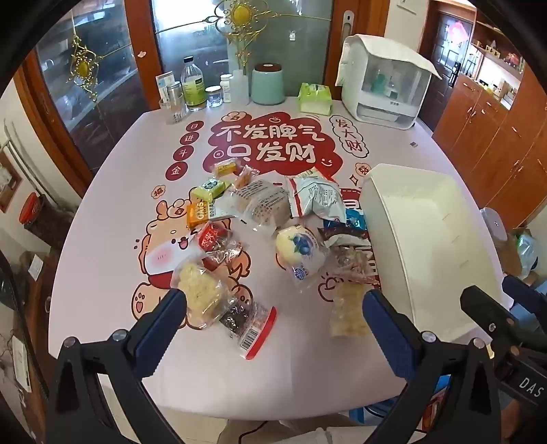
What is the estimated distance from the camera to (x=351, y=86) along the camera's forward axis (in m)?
0.502

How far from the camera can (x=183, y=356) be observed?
246mm

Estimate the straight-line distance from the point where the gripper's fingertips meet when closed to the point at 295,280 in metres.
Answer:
0.167

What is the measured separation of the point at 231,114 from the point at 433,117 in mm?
2959

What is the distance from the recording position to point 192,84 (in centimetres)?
50.7

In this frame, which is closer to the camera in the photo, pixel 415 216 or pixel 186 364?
pixel 186 364

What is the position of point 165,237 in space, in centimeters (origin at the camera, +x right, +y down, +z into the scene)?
(-19.3, 1.1, 34.7)

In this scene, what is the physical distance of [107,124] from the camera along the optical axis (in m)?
1.121

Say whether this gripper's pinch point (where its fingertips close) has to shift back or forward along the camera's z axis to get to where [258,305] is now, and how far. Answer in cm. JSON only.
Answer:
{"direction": "forward", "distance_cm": 15.7}

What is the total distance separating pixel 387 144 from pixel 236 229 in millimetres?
496

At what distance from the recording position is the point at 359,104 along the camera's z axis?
1.686ft

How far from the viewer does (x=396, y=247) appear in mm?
251

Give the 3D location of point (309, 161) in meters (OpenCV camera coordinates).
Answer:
(0.085, -0.158, 0.452)

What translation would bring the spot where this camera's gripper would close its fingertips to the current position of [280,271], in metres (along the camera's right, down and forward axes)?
(0.013, 0.026, 0.190)

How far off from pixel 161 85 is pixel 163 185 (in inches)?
17.86

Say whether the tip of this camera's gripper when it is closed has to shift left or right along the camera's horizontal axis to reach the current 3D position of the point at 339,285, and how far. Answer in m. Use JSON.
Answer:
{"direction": "right", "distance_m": 0.099}

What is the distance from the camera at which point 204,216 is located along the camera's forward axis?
34.7 cm

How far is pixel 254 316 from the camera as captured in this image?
0.282m

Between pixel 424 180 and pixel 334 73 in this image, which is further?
pixel 334 73

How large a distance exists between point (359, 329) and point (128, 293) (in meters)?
0.367

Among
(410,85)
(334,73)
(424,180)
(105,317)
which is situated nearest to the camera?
(105,317)

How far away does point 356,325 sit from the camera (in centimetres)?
24.6

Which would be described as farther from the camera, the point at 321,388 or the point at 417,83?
the point at 417,83

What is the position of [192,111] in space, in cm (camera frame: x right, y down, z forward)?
(-26.9, -40.8, 59.2)

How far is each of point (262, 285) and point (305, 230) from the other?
0.105 m

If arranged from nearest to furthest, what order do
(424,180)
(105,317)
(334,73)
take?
(105,317), (424,180), (334,73)

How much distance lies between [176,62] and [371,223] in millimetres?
791
